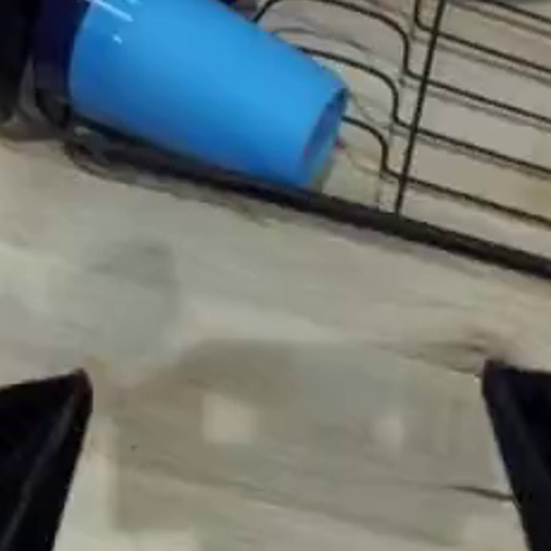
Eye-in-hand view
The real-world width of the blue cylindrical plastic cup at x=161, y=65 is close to 6 centimetres.
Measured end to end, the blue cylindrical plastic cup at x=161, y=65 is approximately 13 centimetres.
